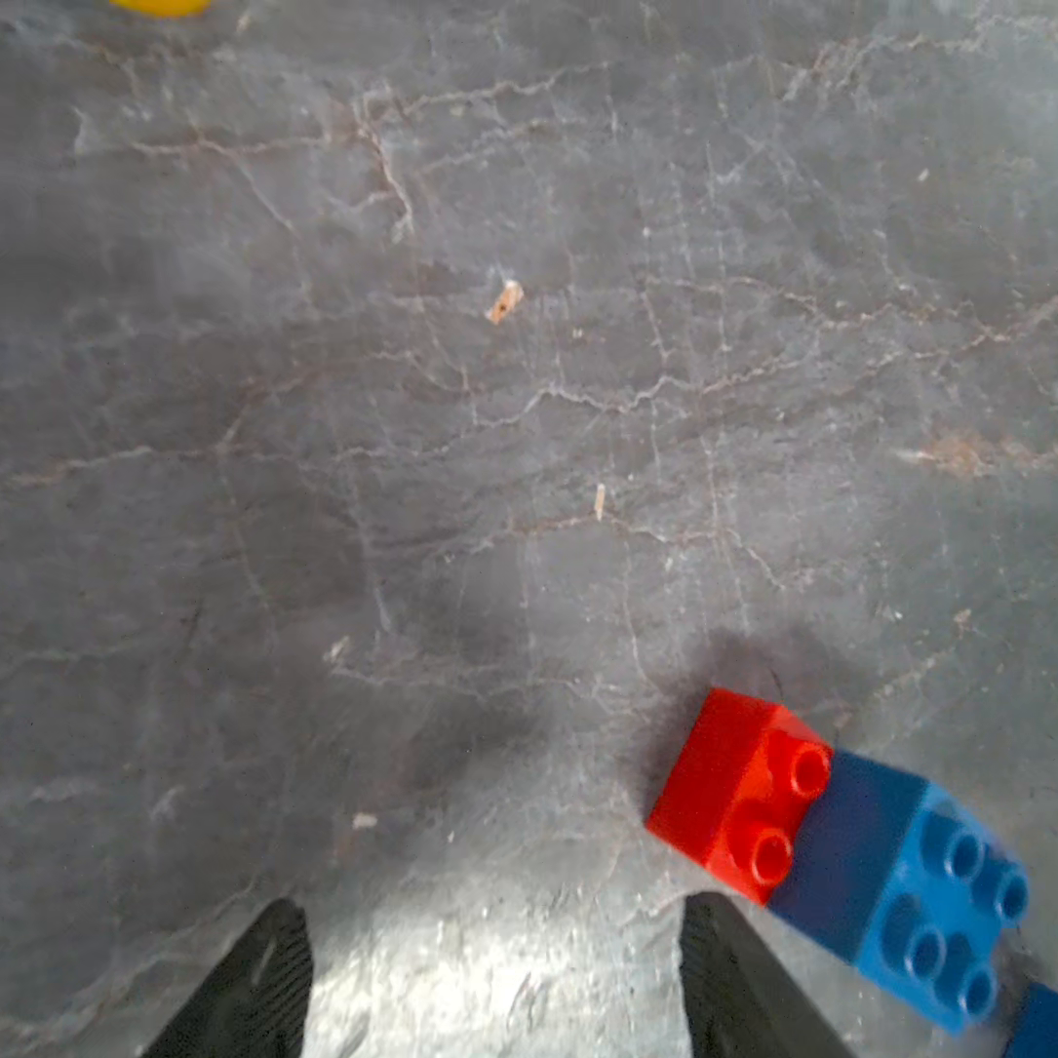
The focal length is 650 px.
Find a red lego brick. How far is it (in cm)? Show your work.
Position in the image: (747, 782)
Edge pixels: (707, 869), (784, 708)
Apparent size = √((784 - 707)² + (869 - 708)²) = 178 px
True size ≈ 3.1 cm
Distance from the camera = focal length · true size / apparent size = 650 · 3.1 / 178 = 11.3 cm
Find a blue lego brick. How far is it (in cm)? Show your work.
Position in the image: (903, 887)
Edge pixels: (856, 967), (962, 809)
Apparent size = √((962 - 856)² + (967 - 809)²) = 190 px
True size ≈ 3.1 cm
Distance from the camera = focal length · true size / apparent size = 650 · 3.1 / 190 = 10.6 cm
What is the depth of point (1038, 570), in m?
0.181
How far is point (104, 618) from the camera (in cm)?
9.8
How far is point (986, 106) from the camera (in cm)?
17.0
